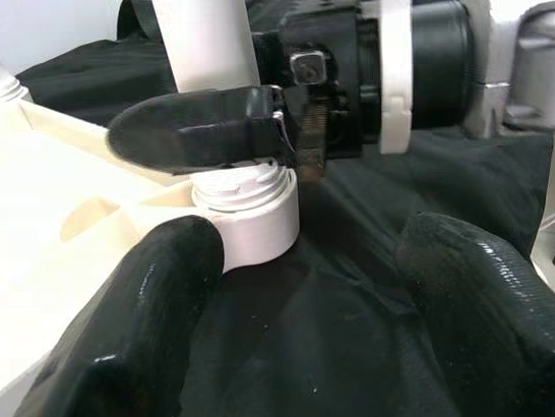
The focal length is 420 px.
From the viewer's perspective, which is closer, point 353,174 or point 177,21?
point 177,21

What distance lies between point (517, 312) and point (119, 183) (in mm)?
217

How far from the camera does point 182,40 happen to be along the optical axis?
0.147m

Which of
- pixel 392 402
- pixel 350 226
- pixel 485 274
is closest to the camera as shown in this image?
pixel 485 274

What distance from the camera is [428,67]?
0.141 metres

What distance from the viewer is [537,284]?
65mm

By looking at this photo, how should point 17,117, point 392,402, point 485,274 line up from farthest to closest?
point 17,117
point 392,402
point 485,274

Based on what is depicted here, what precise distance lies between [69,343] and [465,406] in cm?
6.6

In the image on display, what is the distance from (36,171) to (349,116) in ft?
0.715

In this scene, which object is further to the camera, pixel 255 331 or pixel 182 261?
pixel 255 331

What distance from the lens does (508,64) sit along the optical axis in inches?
5.37

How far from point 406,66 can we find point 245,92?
0.176 ft

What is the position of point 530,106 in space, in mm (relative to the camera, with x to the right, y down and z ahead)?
(85, -34, 140)

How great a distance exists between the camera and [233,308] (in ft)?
0.592

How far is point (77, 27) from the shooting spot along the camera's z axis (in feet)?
1.886

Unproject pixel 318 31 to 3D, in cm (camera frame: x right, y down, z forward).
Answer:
(1.4, -6.1, 14.3)

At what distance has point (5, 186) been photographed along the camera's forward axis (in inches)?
10.17

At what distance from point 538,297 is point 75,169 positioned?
0.259 m

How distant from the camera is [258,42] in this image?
0.530 ft

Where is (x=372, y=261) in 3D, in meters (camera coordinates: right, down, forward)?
(0.044, 0.025, 0.191)

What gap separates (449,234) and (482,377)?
0.025 meters

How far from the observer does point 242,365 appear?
15.9 cm

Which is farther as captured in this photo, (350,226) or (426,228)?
(350,226)
